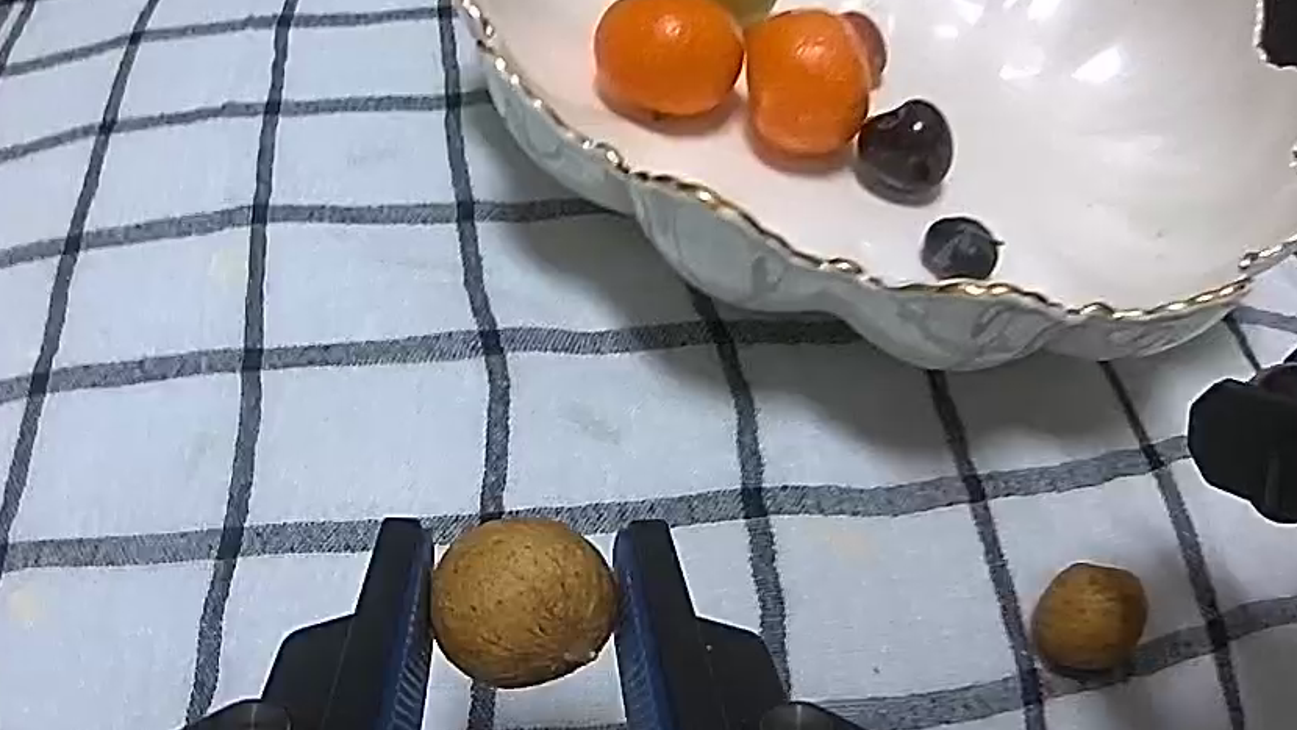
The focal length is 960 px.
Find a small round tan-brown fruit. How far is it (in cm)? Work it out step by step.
Position in the image: (519, 593)
Edge pixels: (524, 519), (524, 685)
Size in the image = 685 − 519 = 166 px
Actual size ≈ 2.0 cm
Depth = focal length × actual size ÷ size in the image = 960 × 2.0 ÷ 166 = 11.6 cm
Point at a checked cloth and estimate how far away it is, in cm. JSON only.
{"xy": [199, 275], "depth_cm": 26.4}
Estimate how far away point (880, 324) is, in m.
0.201
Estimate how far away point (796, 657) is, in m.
0.194
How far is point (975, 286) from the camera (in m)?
0.171
